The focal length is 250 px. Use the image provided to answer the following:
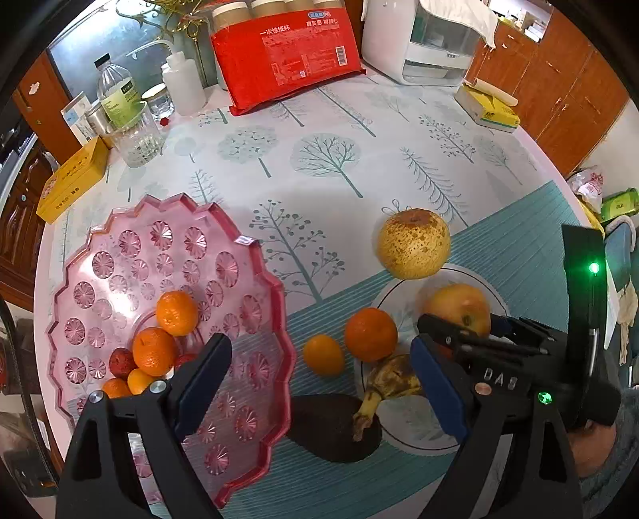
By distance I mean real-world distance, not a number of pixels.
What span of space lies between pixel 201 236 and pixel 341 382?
0.580 feet

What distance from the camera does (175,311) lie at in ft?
0.597

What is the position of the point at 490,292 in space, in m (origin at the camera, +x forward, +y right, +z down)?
(0.237, 0.203, 0.025)

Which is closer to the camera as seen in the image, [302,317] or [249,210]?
[302,317]

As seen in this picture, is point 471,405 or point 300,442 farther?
point 300,442

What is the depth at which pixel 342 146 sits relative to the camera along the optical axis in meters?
0.305

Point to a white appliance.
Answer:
[423, 36]

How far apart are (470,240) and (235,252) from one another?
0.264 m

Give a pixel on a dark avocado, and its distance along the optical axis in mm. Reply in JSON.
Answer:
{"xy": [328, 427], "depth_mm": 142}

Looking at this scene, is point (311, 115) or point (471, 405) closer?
point (471, 405)

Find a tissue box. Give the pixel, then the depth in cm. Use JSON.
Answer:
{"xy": [487, 107], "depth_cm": 32.4}

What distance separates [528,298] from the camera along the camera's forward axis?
23.5cm

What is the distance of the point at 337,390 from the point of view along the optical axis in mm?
200

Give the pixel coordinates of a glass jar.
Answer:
[137, 135]

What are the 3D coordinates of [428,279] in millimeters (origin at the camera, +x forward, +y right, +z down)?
(240, 115, 9)

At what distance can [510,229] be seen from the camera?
27.1 centimetres

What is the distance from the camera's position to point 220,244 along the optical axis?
0.187 meters

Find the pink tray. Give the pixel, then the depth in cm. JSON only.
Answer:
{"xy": [248, 288], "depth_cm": 17.7}

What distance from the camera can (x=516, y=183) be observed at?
1.014 feet

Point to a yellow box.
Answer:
(72, 179)

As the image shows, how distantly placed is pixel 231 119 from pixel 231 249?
0.931ft

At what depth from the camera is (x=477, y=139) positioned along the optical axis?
343 millimetres

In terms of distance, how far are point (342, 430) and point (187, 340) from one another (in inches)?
6.42
